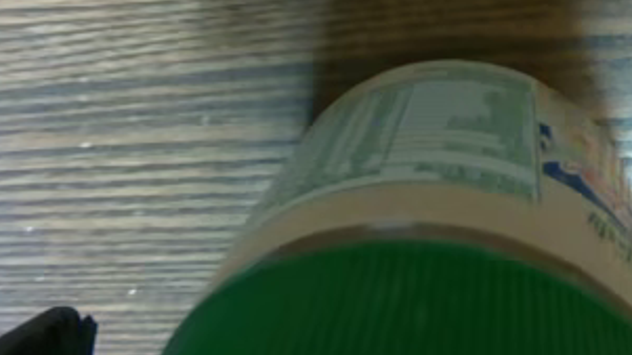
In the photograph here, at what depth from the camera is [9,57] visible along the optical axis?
0.148m

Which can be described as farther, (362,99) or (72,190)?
(72,190)

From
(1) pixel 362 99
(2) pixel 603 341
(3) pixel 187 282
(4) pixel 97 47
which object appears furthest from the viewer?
(3) pixel 187 282

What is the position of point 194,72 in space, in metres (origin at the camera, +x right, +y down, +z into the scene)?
(-0.023, -0.021, 0.139)

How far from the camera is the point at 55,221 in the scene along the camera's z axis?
165 millimetres

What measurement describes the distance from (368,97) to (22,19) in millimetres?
73

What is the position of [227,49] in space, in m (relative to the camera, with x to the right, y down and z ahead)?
(-0.016, -0.025, 0.135)

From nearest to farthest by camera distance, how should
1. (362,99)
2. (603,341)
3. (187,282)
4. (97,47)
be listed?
1. (603,341)
2. (362,99)
3. (97,47)
4. (187,282)

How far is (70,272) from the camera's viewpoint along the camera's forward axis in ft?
0.563

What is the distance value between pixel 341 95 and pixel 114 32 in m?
0.046

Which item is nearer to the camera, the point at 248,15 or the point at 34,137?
the point at 248,15

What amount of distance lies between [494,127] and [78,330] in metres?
0.064

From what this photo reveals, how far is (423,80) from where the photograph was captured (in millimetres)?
115

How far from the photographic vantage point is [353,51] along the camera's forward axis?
0.128 metres

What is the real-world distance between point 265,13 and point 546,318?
8.3 cm

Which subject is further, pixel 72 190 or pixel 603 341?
pixel 72 190

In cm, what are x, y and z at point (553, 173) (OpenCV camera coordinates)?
(3.3, 0.0, 9.0)

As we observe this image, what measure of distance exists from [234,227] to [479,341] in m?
0.096

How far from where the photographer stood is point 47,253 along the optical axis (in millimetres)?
170

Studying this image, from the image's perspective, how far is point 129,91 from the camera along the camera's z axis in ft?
0.474

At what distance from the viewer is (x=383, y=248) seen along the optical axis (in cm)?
7.5

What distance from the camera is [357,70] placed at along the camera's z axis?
0.130 m
